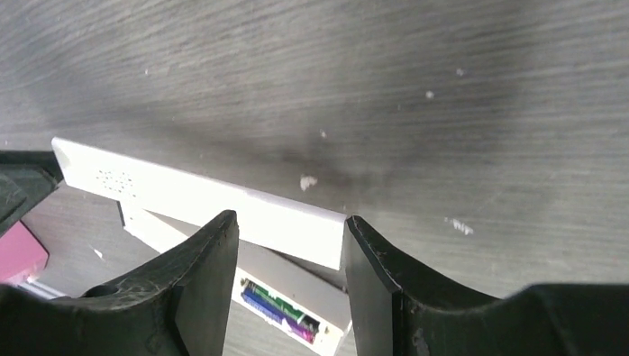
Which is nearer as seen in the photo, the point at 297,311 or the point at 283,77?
the point at 283,77

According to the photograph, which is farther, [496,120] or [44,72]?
[44,72]

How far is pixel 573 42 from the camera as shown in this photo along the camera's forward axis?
0.10 m

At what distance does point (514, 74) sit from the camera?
0.365 feet

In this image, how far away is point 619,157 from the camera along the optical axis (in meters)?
0.11

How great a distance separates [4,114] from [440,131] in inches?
13.48

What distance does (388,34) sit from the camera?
0.402ft

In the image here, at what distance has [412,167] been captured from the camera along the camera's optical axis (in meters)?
0.14

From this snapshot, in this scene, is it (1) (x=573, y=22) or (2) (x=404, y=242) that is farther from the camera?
(2) (x=404, y=242)

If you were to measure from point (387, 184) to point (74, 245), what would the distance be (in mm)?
359

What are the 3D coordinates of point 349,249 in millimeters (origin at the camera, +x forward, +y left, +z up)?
(126, -11, -23)

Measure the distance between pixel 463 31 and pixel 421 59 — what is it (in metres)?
0.01

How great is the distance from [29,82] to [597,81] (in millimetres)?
310

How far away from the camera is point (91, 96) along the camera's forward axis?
22.5 centimetres

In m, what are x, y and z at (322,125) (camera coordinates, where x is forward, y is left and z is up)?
(0.153, -0.003, 0.020)

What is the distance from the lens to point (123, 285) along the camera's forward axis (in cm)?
7.6

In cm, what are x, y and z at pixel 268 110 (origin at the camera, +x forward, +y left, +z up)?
(16.2, 1.9, 2.8)

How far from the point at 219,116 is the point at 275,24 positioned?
0.184 feet

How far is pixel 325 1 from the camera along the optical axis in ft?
0.41

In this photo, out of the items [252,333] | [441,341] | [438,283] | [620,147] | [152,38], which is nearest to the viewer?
[441,341]

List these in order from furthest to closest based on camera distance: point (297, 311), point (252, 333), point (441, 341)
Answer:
point (252, 333) > point (297, 311) > point (441, 341)

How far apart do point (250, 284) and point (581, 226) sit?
0.15 meters

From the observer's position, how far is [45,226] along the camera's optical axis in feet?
1.31
